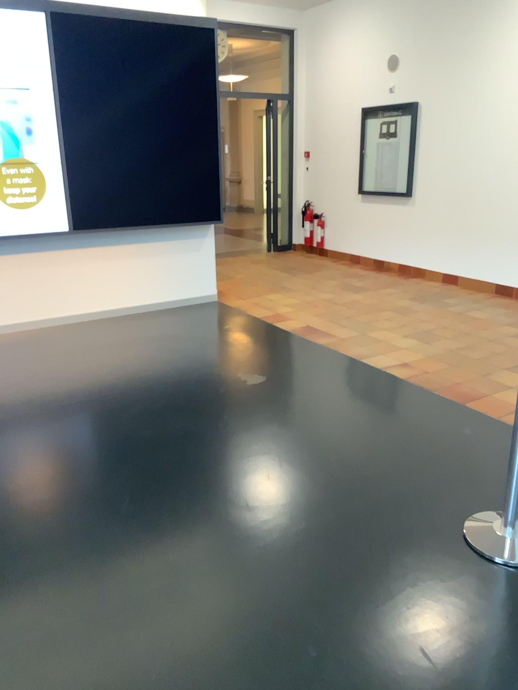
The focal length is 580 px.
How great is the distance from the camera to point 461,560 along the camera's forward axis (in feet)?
7.38

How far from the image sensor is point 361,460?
2990 mm

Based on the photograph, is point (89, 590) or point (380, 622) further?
point (89, 590)

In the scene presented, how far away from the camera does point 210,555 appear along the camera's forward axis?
230cm

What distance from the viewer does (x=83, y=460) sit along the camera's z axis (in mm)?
3012

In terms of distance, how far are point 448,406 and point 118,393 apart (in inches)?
83.8

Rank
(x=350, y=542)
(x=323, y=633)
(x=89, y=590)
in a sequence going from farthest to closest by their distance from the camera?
(x=350, y=542) → (x=89, y=590) → (x=323, y=633)

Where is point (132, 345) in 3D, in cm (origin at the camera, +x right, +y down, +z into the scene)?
(-103, 6, 475)

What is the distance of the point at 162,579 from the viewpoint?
2.17 m

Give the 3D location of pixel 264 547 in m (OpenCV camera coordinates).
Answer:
(0.03, 0.85, 2.34)

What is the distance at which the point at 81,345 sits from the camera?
4.77m

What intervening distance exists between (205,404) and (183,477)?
856mm

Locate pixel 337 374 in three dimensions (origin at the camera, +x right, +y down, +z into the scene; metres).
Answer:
(0.57, 0.27, 4.14)

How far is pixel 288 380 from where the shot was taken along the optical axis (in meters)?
4.05

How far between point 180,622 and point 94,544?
58 cm

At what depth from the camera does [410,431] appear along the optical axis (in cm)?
331

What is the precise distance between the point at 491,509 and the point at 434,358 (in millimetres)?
1976

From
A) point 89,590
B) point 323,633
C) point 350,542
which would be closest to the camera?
point 323,633

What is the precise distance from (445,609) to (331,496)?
0.77 meters

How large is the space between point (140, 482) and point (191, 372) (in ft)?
4.77

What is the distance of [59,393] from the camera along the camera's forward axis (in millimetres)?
3875
